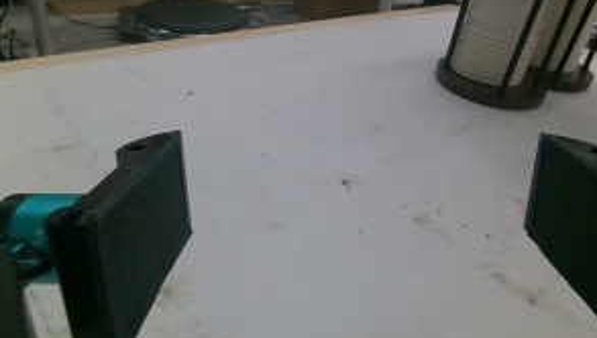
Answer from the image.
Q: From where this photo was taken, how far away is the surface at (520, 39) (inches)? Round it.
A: 14
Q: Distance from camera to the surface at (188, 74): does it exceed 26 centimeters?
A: Yes
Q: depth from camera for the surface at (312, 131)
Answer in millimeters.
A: 324
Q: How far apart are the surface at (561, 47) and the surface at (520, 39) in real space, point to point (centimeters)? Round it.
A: 11
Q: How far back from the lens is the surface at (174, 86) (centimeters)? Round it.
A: 36
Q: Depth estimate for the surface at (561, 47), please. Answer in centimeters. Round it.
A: 43
